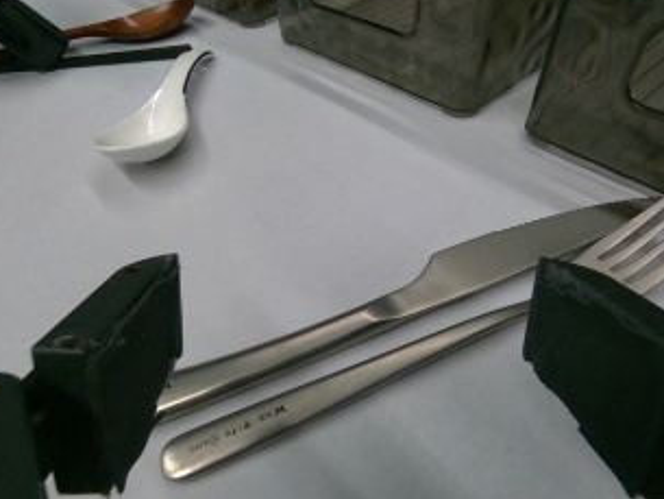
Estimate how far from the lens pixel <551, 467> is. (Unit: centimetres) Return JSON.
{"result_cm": 13}

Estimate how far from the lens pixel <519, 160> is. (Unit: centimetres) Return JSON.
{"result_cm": 21}

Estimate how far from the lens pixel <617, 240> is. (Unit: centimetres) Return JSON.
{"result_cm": 17}

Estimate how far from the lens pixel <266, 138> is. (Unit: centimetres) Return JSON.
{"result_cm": 24}

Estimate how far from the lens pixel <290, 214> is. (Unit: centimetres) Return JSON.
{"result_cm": 20}

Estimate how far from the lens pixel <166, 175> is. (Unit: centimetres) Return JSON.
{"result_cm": 22}

